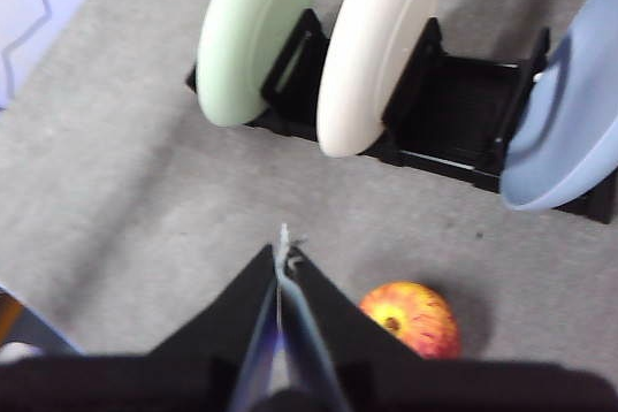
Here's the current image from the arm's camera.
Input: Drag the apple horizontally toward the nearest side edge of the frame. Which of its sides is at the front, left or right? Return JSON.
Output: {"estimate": "right"}
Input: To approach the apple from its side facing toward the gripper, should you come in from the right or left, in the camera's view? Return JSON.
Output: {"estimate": "left"}
